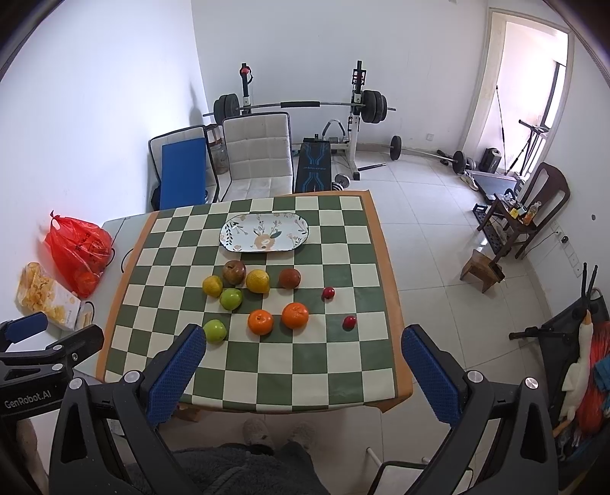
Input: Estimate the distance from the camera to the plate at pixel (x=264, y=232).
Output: around 0.74 metres
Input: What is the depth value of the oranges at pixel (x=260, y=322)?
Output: around 0.52 metres
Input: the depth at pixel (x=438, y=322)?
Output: around 1.27 metres
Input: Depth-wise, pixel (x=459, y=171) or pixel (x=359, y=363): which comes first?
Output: pixel (x=359, y=363)
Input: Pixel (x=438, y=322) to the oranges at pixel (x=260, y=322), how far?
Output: around 1.24 metres
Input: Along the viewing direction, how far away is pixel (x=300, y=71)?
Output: around 1.74 metres
